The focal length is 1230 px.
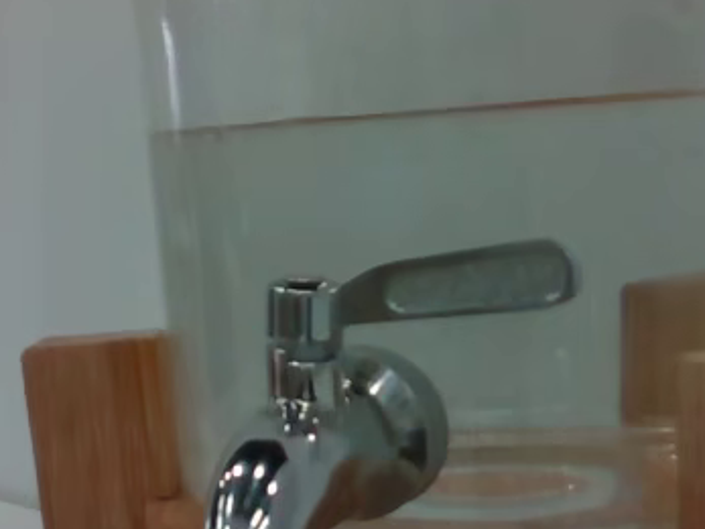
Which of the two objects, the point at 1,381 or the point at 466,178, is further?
the point at 1,381

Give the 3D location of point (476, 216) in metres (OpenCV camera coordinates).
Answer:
(0.024, -0.009, 0.234)

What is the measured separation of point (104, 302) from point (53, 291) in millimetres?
40

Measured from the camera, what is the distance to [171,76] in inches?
10.76

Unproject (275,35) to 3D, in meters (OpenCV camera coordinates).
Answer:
(-0.016, -0.046, 0.253)

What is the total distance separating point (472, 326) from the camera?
233 millimetres

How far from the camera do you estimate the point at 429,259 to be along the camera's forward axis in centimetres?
20.2

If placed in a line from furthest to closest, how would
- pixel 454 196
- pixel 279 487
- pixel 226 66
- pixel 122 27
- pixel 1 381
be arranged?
pixel 1 381
pixel 122 27
pixel 226 66
pixel 454 196
pixel 279 487

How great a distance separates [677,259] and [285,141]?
0.083 m

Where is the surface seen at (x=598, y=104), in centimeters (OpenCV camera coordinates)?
(4.8, -3.1, 24.1)

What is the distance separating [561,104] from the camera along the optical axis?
0.240 meters

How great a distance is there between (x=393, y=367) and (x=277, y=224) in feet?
0.135

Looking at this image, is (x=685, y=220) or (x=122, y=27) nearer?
(x=685, y=220)

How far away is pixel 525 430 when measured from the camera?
0.240 metres

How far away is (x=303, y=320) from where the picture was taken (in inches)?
8.32

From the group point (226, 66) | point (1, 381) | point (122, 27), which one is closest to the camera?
point (226, 66)

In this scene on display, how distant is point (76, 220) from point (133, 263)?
1.70 inches

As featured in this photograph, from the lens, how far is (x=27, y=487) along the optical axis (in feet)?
2.178

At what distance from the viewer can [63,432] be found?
0.981 ft

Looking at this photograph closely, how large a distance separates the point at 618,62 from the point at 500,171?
0.033 meters

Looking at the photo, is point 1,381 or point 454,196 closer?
point 454,196

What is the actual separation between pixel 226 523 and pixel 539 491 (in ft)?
0.229

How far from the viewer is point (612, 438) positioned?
0.795 feet
